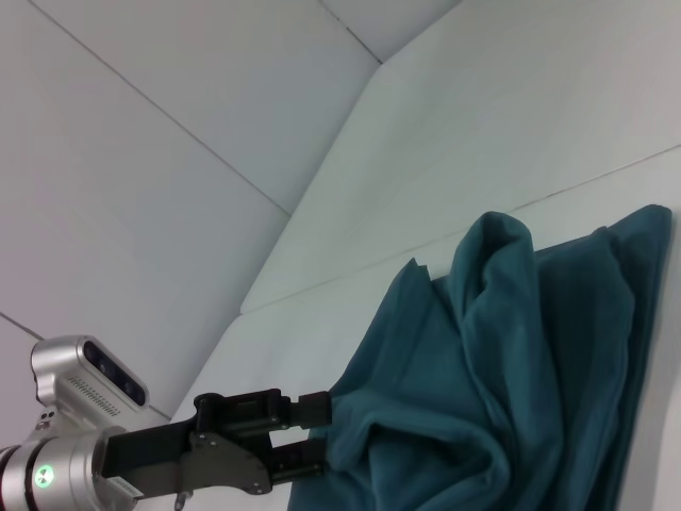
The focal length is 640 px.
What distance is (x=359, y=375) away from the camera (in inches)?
20.15

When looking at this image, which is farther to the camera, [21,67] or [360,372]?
[21,67]

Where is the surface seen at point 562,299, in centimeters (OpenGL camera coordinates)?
(13.6, -2.7, -40.7)

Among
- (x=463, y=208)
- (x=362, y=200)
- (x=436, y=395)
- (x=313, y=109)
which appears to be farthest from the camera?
(x=313, y=109)

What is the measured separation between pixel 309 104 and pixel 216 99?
0.18 meters

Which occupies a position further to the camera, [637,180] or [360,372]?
[360,372]

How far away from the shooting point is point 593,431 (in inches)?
12.88

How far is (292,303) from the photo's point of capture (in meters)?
0.84

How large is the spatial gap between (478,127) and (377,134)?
33.9 cm

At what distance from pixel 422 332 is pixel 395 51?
2.908 ft

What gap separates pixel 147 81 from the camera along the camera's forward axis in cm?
101.3

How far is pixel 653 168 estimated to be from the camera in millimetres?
435

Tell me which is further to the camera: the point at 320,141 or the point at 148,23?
the point at 320,141

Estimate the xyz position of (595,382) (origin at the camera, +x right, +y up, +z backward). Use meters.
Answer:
(0.133, -0.067, -0.347)

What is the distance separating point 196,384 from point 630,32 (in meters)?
0.71

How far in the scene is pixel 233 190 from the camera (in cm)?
107.4

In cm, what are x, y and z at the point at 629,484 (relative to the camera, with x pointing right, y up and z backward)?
(13.1, -10.5, -30.2)

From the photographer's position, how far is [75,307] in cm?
90.7

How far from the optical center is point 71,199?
924 millimetres

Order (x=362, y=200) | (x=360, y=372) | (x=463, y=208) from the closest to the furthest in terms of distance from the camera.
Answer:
(x=360, y=372) < (x=463, y=208) < (x=362, y=200)

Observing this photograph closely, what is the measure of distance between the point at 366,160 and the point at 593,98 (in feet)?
1.53

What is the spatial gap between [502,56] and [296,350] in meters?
0.44

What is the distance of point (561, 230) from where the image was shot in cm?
47.1
